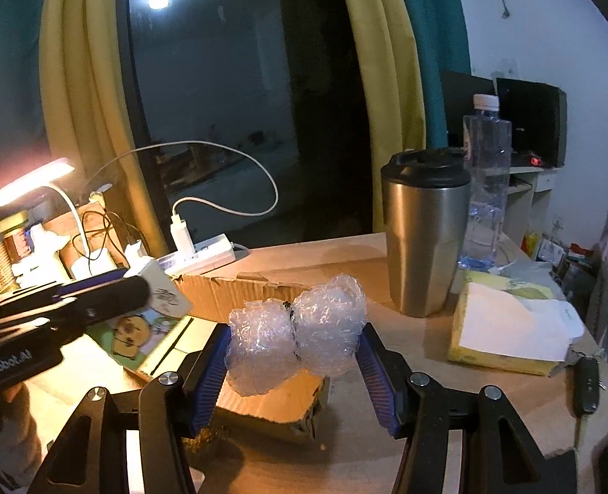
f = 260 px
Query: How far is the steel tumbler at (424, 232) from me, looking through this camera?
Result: 8.4 inches
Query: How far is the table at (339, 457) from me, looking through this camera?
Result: 6.0 inches
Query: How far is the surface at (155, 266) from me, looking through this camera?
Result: 5.3 inches
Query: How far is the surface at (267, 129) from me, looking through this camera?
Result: 29.5 inches
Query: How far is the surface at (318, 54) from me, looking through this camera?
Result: 26.5 inches
